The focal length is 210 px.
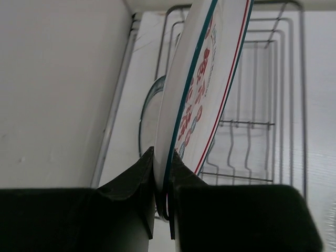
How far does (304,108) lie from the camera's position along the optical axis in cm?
41.6

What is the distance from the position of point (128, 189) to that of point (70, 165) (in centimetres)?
42.1

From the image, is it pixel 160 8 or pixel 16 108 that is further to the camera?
pixel 160 8

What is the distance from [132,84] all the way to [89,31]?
0.146 m

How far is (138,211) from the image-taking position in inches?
2.39

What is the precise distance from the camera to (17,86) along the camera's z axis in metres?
0.306

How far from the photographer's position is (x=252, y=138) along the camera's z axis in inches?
16.60

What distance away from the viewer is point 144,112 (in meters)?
0.291

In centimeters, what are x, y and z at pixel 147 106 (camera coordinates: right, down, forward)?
(-3.2, -3.3, 29.6)

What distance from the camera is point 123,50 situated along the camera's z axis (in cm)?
56.5

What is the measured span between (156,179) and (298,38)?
1.674 ft

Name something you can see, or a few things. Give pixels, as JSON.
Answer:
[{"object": "black wire dish rack", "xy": [262, 126]}]

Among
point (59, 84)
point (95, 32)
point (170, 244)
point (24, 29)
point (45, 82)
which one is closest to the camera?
point (170, 244)

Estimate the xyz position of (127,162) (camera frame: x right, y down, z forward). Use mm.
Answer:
(-96, 75, 467)

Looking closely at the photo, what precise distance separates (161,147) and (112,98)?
0.475 meters

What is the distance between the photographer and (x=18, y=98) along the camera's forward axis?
31.0cm

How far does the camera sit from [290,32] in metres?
0.460
